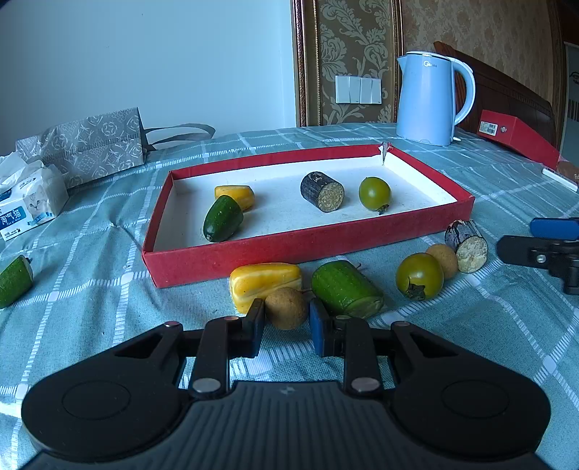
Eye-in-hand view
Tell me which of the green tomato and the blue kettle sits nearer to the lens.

The green tomato

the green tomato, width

3.6 cm

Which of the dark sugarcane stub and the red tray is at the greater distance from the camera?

The dark sugarcane stub

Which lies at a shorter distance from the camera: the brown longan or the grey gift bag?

The brown longan

